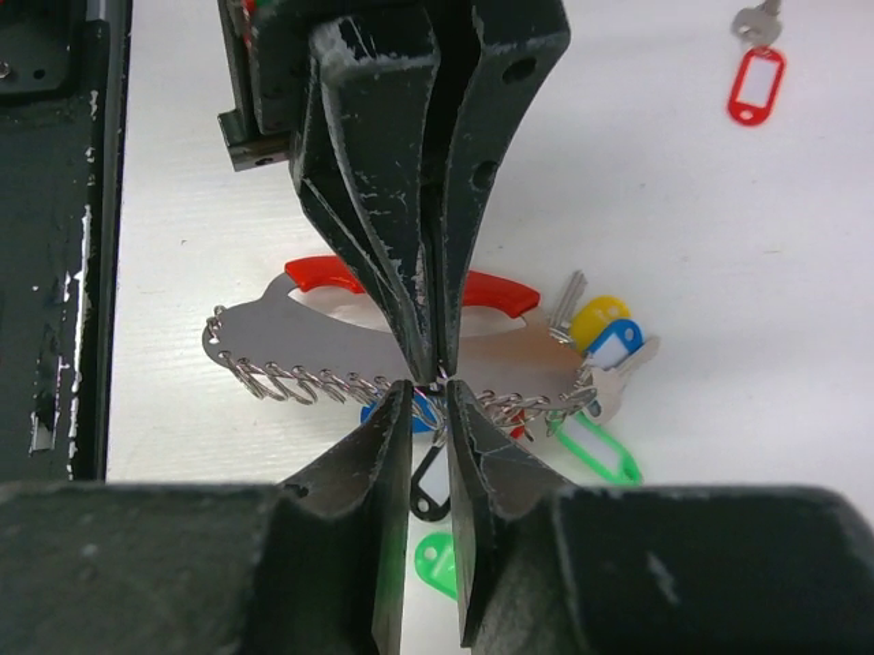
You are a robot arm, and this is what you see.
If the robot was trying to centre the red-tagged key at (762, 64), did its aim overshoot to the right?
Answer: no
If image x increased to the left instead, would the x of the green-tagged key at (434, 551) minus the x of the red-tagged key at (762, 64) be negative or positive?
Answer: positive
